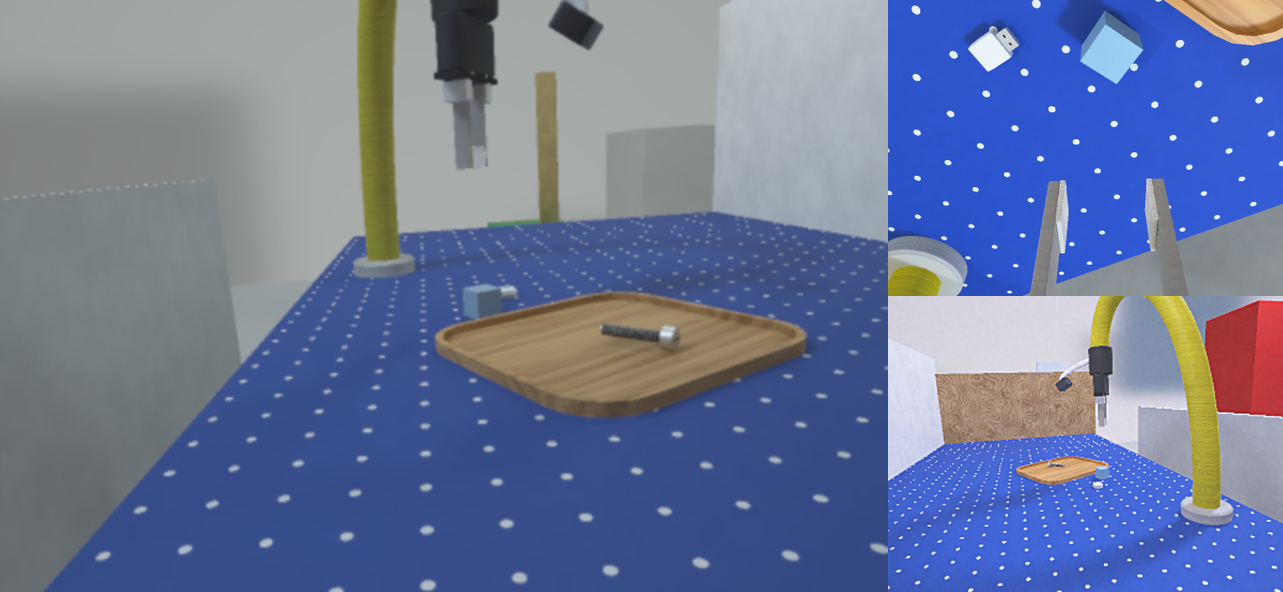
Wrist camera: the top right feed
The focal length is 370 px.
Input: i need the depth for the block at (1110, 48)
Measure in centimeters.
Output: about 22.9 centimeters
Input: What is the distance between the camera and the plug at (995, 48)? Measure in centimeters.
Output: about 25.2 centimeters
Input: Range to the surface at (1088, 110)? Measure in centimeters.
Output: about 28.7 centimeters
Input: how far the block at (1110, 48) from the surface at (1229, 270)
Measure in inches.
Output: about 21.5 inches
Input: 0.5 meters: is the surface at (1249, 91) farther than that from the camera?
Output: no
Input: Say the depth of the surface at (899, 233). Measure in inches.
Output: about 14.9 inches
